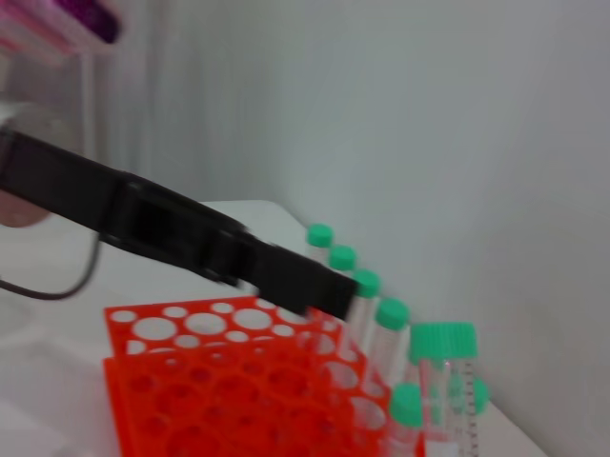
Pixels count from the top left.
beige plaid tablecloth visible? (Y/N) N
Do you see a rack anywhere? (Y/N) Y
